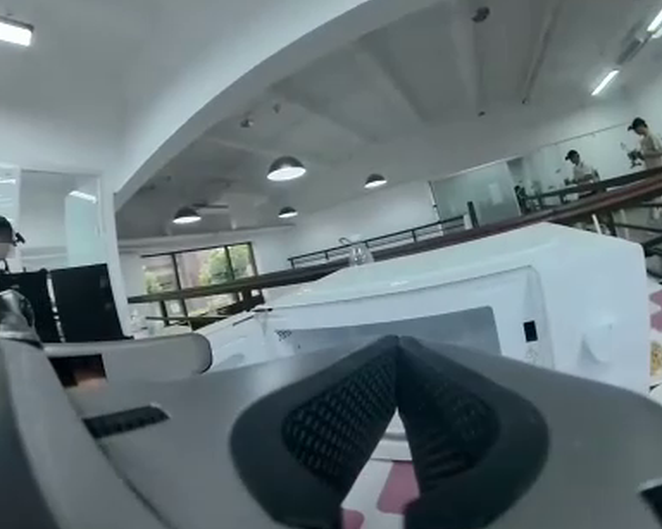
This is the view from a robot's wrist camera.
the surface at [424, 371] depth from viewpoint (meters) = 0.09
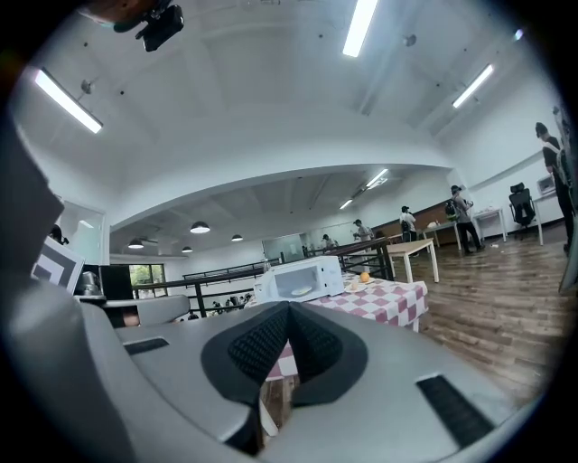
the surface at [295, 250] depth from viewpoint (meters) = 6.07
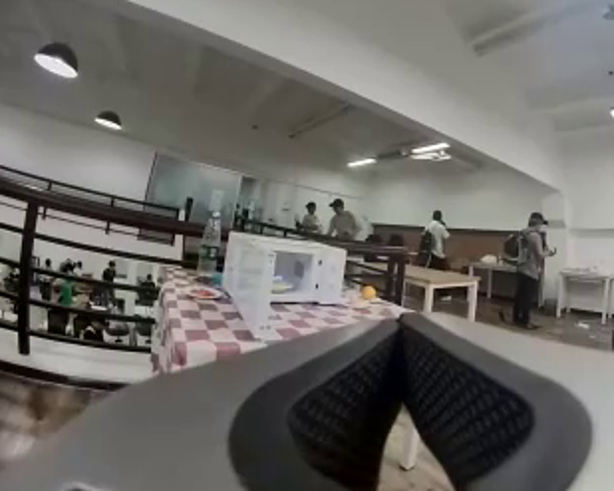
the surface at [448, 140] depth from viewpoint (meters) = 2.67
